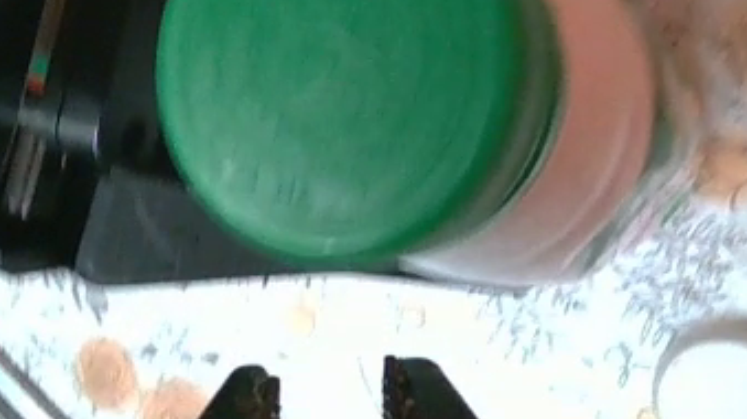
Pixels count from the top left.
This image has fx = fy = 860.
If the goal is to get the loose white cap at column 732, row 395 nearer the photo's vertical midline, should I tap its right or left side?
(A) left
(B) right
(B) right
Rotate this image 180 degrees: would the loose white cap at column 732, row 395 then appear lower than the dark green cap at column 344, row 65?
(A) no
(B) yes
(A) no
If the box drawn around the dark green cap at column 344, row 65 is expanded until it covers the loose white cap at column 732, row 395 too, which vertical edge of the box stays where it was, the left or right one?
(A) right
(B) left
(B) left
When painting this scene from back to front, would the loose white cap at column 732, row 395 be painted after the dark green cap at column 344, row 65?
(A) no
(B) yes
(A) no
